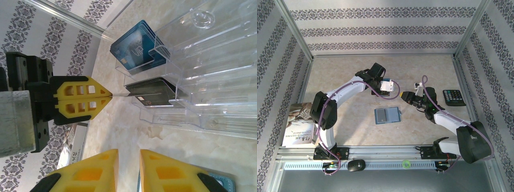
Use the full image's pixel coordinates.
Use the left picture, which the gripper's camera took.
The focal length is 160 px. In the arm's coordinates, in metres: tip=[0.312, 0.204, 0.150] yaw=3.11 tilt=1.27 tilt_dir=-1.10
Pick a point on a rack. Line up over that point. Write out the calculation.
Rack: at (209, 59)
Spot straight below the gripper: (244, 170)
Gap right in the image: about 0.006 m (measured parallel to the ground, though from here the point appears left of the landing spot)
Gap up in the image: about 0.145 m
Image right, in the arm's axes = (cos(yaw), sin(yaw)) = (cos(3.11), sin(3.11)) = (-1.000, 0.032)
Image up, in the arm's axes = (-sin(yaw), cos(yaw)) = (-0.032, -1.000)
Move = gap right * image right + gap up * image up = 0.006 * (-1.000, 0.032) + 0.145 * (-0.032, -1.000) = (-0.011, -0.145) m
New position = tip + move = (0.312, 0.204) + (-0.011, -0.145) = (0.301, 0.059) m
Distance to move = sqrt((-0.011)^2 + (-0.145)^2) = 0.145 m
Lined up already (within 0.02 m)? 0.145 >= 0.02, so no
